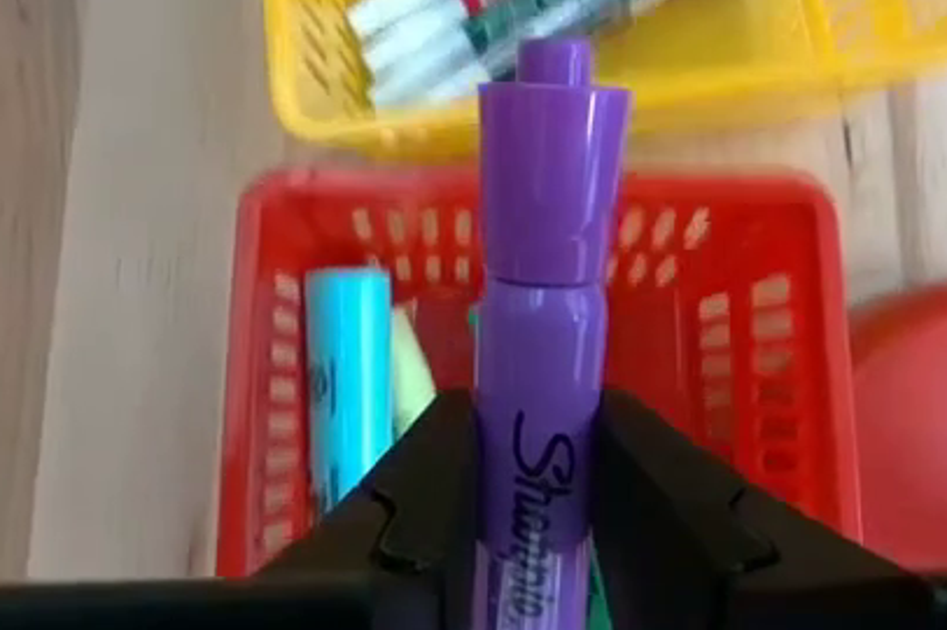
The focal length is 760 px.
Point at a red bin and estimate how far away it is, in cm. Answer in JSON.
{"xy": [777, 372], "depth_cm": 15.3}
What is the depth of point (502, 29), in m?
0.185
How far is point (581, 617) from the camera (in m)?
0.100
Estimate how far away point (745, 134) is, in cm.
20.4
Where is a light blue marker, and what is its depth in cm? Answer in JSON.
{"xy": [351, 393], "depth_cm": 15.7}
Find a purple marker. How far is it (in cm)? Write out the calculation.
Pixel: (537, 311)
Edges: (477, 372), (603, 375)
Size in pixels = sqrt((603 - 477)^2 + (375 - 372)^2) = 126 px
Actual size ≈ 1.6 cm
Distance from the camera = focal length * actual size / size in pixels = 760 * 1.6 / 126 = 9.7 cm
